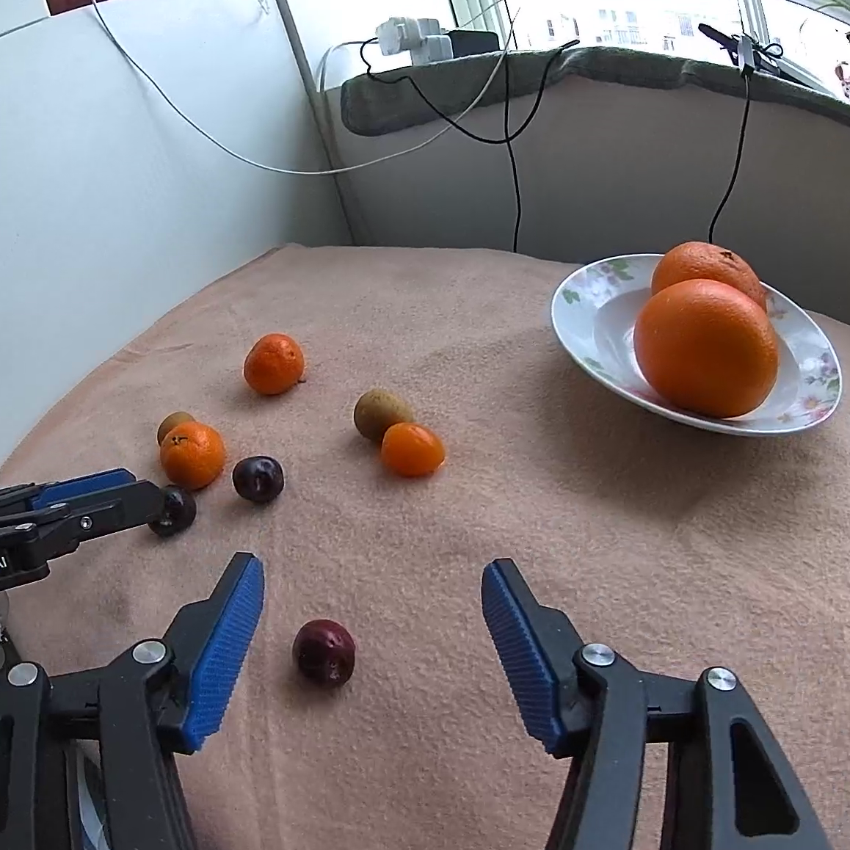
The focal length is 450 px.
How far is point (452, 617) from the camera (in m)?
0.154
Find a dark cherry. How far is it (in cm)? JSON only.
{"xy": [322, 647], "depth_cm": 13.9}
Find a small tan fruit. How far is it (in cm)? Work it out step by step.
Position in the image: (379, 408)
Endpoints: (356, 428), (401, 399)
Apparent size = √((401 − 356)² + (428 − 399)²) = 54 px
True size ≈ 2.7 cm
Depth = focal length × true size ÷ apparent size = 450 × 2.7 ÷ 54 = 22.5 cm
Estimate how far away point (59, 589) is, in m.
0.208
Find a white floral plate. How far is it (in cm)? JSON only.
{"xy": [600, 302], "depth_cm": 24.4}
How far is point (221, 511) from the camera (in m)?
0.223
